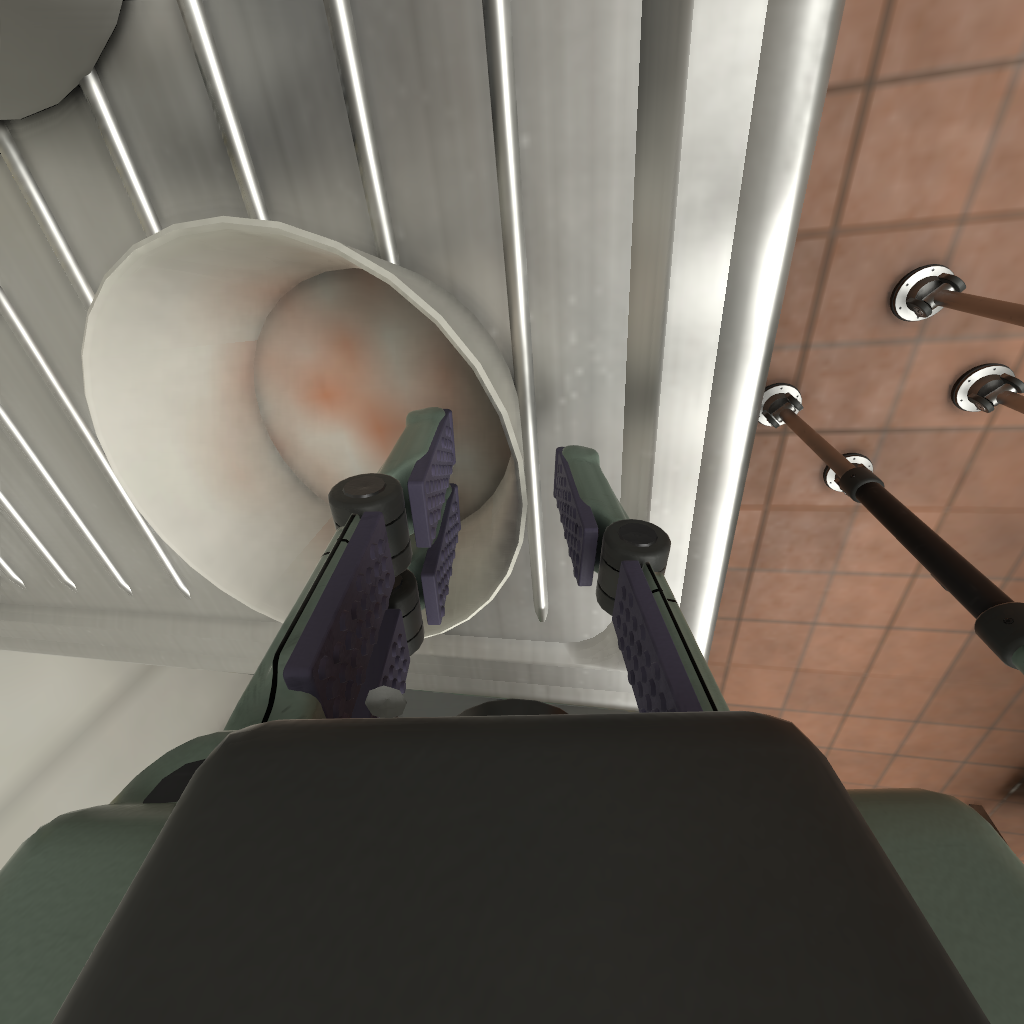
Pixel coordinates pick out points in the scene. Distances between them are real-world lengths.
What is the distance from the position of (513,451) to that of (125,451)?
133mm

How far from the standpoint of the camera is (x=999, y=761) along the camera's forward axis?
1.467 meters

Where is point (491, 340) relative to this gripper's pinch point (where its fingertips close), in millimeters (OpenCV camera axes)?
(-5, -56, 22)

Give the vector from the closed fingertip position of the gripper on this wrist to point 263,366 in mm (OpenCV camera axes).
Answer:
(-100, -56, 49)

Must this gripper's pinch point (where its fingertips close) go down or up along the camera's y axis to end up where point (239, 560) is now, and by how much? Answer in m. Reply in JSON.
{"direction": "down", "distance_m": 0.023}

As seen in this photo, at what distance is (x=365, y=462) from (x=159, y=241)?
10.3 centimetres

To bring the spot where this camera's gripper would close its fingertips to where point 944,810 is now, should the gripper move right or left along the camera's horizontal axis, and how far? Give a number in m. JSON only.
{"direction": "right", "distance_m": 0.039}

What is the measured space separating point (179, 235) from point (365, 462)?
0.104 metres

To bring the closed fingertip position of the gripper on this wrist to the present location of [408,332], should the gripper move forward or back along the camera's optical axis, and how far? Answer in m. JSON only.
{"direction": "forward", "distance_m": 0.032}

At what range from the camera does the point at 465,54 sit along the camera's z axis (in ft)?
0.410

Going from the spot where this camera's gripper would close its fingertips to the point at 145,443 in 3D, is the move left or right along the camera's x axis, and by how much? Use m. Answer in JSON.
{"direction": "left", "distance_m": 0.125}

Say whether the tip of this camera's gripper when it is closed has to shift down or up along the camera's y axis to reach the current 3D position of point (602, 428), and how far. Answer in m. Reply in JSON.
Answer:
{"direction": "up", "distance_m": 0.029}

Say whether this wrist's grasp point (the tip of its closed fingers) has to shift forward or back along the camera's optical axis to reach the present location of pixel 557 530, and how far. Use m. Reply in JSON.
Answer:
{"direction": "forward", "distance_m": 0.072}

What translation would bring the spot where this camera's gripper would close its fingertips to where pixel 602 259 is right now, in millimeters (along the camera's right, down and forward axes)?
(31, -79, 13)

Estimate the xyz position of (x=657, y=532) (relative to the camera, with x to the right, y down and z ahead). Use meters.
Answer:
(0.033, 0.005, 0.100)

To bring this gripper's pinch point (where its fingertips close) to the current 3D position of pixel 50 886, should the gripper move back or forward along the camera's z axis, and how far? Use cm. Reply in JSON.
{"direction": "back", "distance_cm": 9.9}

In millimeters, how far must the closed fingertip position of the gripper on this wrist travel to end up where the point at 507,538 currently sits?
20

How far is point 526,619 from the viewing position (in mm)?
239

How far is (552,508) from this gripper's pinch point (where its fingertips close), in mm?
69

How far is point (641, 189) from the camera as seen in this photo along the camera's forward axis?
0.133 meters
